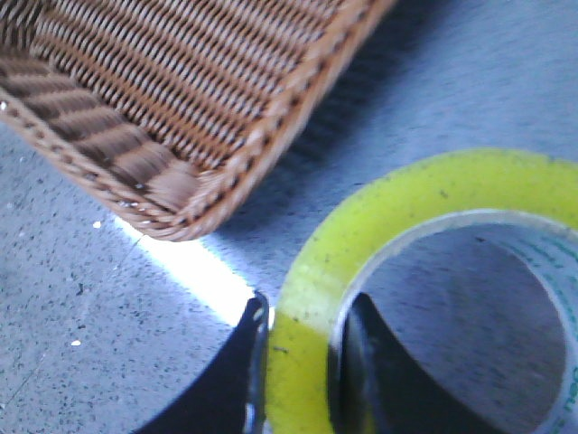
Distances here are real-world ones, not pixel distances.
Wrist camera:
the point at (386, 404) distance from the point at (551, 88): 24.9 centimeters
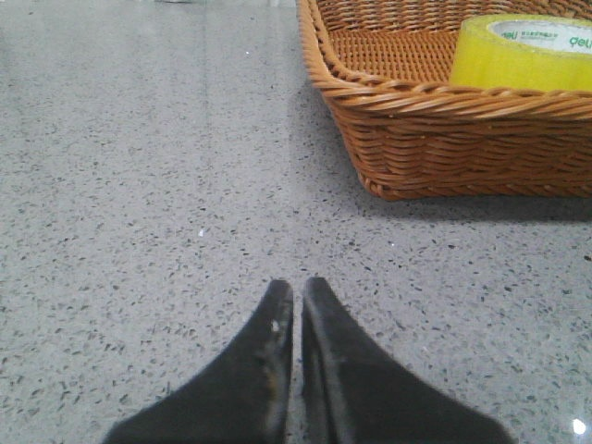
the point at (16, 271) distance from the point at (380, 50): 33.3 centimeters
